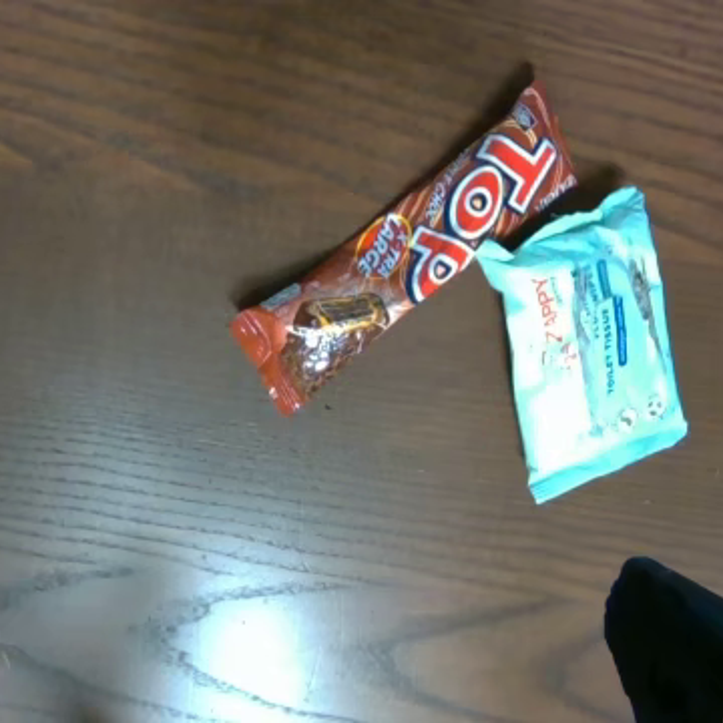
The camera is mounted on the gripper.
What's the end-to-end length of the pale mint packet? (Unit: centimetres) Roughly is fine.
12
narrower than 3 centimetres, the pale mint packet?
no
